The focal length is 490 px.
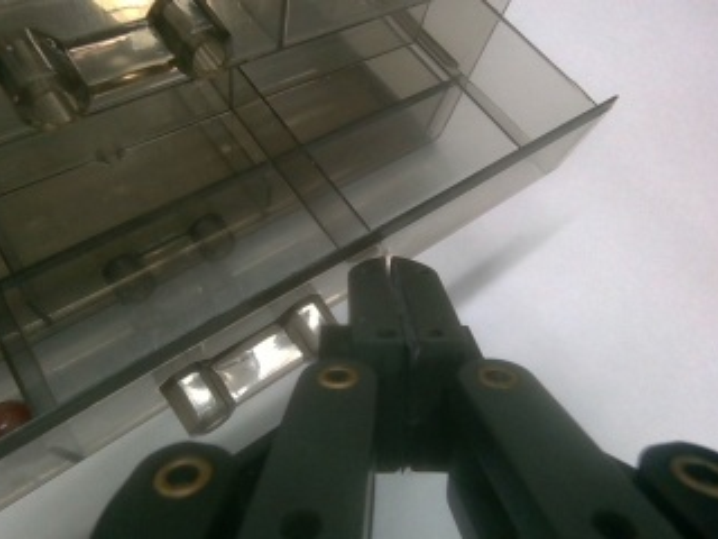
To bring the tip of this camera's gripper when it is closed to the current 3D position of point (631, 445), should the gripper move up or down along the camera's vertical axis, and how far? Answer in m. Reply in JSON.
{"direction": "down", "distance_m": 0.050}

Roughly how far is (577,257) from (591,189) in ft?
0.121

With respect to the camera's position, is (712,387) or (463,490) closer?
(463,490)

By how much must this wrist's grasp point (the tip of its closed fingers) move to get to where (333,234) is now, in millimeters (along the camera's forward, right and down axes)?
(54, -14, -19)

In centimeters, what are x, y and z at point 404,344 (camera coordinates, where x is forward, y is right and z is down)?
(7.7, 0.7, 1.2)

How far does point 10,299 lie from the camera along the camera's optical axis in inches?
4.32

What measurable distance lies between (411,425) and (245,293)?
0.086 meters

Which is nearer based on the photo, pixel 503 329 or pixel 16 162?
pixel 16 162

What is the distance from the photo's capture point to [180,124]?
0.532 feet

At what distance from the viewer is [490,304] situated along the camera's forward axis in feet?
0.570

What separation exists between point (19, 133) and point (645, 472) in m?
0.094

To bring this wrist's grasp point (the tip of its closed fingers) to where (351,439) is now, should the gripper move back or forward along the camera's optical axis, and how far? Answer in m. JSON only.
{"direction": "back", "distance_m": 0.056}

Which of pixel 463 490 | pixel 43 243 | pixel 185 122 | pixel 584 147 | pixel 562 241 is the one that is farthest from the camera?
pixel 584 147

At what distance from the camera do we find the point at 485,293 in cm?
17.5

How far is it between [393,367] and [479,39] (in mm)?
130

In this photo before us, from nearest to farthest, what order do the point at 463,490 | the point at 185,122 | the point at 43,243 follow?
1. the point at 463,490
2. the point at 43,243
3. the point at 185,122

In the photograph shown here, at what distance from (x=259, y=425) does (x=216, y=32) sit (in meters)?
0.089

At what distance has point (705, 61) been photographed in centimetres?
27.4

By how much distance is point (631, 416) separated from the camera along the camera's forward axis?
0.167 meters

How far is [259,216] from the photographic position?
16.2 cm

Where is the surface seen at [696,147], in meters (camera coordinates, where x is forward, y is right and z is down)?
(0.239, 0.162, -0.059)

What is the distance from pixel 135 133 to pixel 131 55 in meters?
0.086

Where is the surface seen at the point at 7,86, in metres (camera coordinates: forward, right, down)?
(0.069, -0.051, -0.027)

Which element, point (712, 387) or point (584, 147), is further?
point (584, 147)

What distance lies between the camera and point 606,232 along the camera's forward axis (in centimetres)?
20.1

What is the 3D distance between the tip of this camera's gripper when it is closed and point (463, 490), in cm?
5.0

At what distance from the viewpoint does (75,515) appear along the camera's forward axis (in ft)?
0.386
